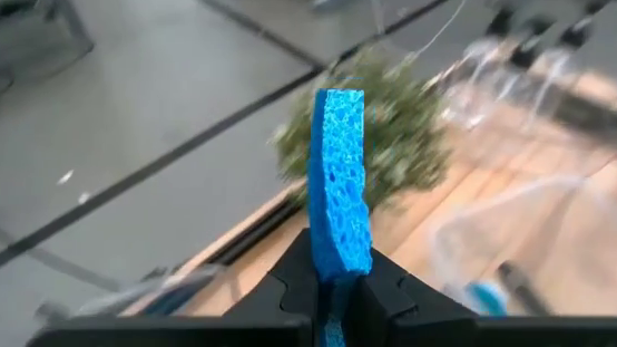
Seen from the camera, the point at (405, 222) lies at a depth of 497mm.
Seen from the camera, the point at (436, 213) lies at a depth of 509mm.
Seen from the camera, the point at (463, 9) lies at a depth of 2733mm.
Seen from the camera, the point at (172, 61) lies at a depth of 2242mm.
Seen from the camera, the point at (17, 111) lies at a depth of 1923mm.
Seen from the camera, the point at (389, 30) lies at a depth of 2524mm.
